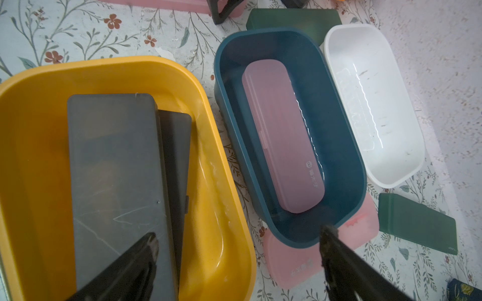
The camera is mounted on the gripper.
1. Tell me the sideways offset of the green case seen at (x=407, y=220) relative to the end effector. Round it.
right by 31cm
2. From the wrist cam's point of view, where is the blue bin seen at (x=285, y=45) relative to the gripper's aim, horizontally and vertically? Round it.
right by 7cm / up by 10cm
3. What distance along the pointing axis separates the jaws from the pink case seen at (x=266, y=83)? Round it.
21cm
4. What's the forward offset of the blue bin from the fingertips along the tool axis? Round it.
22cm
5. which way to nudge the arm for the pink case seen at (x=266, y=83), left or right
right
6. For the gripper to line up with the pink case seen at (x=266, y=83), what vertical move in the tool frame is needed? Round it.
up by 6cm
7. Is the green case seen at (x=407, y=220) still farther away than 30cm along the line the tool tip is pointing?
no
